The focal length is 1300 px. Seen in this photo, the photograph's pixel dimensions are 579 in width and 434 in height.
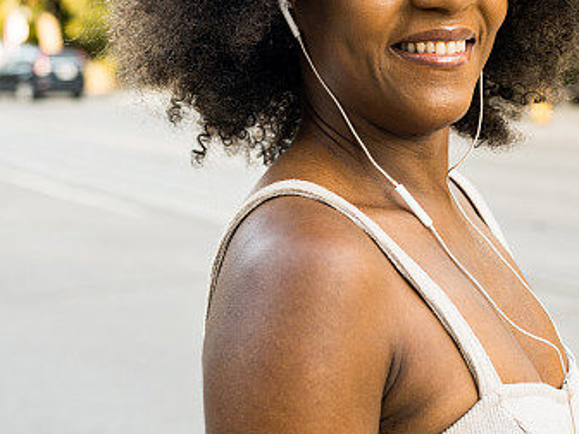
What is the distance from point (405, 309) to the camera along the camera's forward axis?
1.36 meters

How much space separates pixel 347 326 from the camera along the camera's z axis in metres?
1.28

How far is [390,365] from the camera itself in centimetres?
133

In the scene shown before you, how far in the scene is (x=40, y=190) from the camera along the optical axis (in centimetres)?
1482

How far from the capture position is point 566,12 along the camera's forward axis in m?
2.02

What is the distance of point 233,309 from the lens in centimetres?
131

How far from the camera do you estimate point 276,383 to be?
1261mm

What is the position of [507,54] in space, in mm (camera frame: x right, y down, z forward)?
(349, -260, 2062)

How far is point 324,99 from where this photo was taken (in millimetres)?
1584

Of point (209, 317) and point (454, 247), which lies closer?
point (209, 317)

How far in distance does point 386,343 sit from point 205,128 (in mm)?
705

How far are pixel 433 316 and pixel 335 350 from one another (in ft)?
0.55

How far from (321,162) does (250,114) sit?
384 millimetres

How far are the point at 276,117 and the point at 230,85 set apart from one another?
0.32 feet

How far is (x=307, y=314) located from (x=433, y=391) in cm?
19

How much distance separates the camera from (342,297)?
1291 mm

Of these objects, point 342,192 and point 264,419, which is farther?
point 342,192

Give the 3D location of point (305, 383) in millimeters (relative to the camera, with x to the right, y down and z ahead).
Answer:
(16, 159, 1261)

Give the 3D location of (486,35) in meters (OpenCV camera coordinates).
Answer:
(0.25, -0.23, 1.62)

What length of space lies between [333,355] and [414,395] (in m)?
0.14
